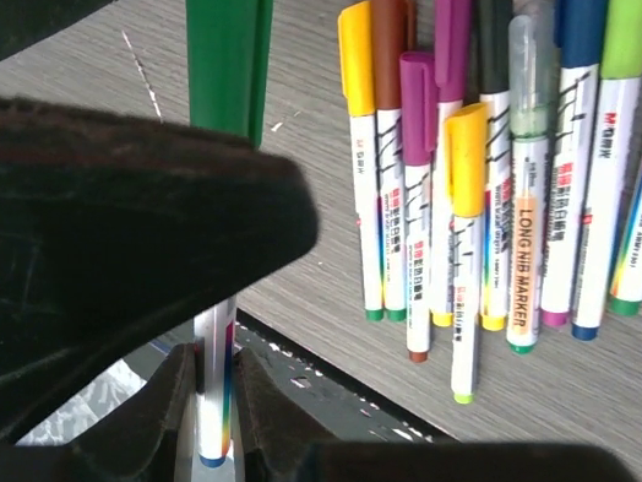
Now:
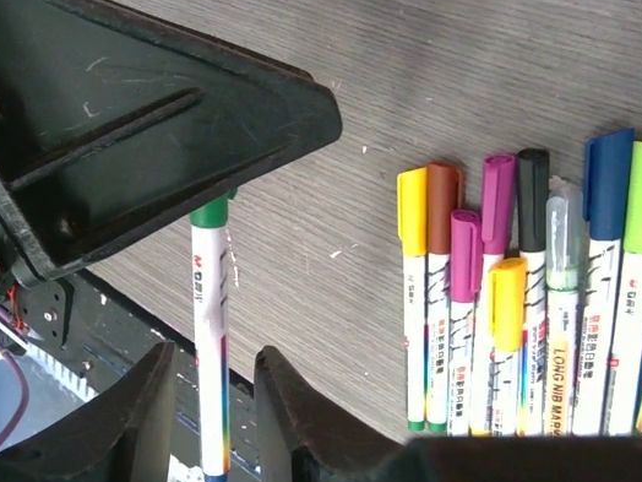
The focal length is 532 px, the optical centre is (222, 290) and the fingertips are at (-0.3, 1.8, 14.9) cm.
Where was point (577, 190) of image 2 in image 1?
[547, 7]
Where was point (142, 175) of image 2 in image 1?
out of view
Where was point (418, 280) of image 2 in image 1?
[367, 144]
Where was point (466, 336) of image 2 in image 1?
[422, 206]
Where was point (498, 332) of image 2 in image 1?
[457, 197]
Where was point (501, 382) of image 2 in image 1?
[462, 254]
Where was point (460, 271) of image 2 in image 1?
[411, 127]
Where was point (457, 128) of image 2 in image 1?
out of view
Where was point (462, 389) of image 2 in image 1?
[421, 268]
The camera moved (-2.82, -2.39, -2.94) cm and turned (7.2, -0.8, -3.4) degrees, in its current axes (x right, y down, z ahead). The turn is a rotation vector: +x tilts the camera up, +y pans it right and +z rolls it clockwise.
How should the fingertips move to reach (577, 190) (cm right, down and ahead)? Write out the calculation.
Match in image 1: (547, 7)
Lens distortion: small
With the camera's turn undone = (547, 7) rotated by (-7.2, 0.8, 3.4) degrees = (553, 104)
Parallax in y = 104 - 190 = -86 px
Pixels from centre = 104 - 290 = -186 px
Depth = (focal length × move down - pixels from centre × move ahead) / parallax = (532 × (-2.39) - (-186) × (-2.94)) / (-86) = (-1271.48 - 546.84) / (-86) = -1818.32 / (-86) = 21.1 cm
Right of the camera ≈ 14.2 cm
Down from the camera ≈ -4.0 cm
From the fingertips = (right, down, depth) - fingertips = (14.2, -4.0, 21.1) - (-0.3, 1.8, 14.9) = (14.5, -5.8, 6.2) cm
Between the fingers? no
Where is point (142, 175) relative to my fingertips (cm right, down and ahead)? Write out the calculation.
Match in image 1: out of view, so can't triangulate
Estimated depth ≈ 13.0 cm
Right of the camera = (x - centre x) × depth / focal length = (142 - 222) × 13.0 / 532 = -2.0 cm
Down from the camera = (y - centre y) × depth / focal length = (175 - 290) × 13.0 / 532 = -2.8 cm
From the fingertips = (right, down, depth) - fingertips = (-2.0, -2.8, 13.0) - (-0.3, 1.8, 14.9) = (-1.7, -4.6, -1.9) cm
Between the fingers? no
